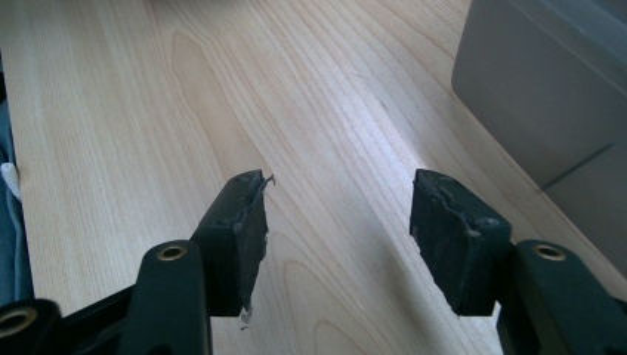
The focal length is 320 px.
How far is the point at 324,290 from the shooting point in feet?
0.47

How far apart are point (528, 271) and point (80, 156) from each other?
0.754 feet

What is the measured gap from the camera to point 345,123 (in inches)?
6.71

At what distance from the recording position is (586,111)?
9.7 centimetres

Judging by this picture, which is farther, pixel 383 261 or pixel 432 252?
pixel 383 261

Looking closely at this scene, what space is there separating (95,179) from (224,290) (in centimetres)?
15.8

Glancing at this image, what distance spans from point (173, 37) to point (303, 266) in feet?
0.58

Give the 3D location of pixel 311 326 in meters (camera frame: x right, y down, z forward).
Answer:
(-0.001, 0.064, 0.139)

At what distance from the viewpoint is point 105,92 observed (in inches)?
8.30

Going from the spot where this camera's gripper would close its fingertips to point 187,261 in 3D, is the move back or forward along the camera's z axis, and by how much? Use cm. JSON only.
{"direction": "back", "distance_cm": 4.6}

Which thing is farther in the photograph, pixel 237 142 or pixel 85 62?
pixel 85 62

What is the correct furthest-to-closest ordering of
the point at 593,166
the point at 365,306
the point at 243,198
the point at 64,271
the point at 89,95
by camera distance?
1. the point at 89,95
2. the point at 64,271
3. the point at 365,306
4. the point at 593,166
5. the point at 243,198

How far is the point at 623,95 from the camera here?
3.29 inches

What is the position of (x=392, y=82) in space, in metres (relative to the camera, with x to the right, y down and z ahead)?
(0.043, -0.052, 0.174)

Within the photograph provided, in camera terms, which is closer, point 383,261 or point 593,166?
point 593,166

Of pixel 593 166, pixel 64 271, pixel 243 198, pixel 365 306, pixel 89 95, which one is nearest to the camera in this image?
pixel 243 198

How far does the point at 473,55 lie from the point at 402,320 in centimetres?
11.5

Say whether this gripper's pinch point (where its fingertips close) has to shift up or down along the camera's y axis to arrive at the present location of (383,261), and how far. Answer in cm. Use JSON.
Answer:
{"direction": "down", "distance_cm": 3.1}

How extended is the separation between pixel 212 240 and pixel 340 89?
0.13 metres

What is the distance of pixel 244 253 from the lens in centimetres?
7.7

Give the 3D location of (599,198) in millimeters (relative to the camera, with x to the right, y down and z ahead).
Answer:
(101, 8, 112)

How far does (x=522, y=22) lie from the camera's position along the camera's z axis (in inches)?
3.95

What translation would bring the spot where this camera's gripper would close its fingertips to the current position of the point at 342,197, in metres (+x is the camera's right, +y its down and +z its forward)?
(0.005, 0.003, 0.044)

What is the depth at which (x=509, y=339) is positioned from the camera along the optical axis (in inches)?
2.61

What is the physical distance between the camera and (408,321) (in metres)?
0.13

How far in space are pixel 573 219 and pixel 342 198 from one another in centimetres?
9.7

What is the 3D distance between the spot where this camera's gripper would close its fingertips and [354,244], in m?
0.04
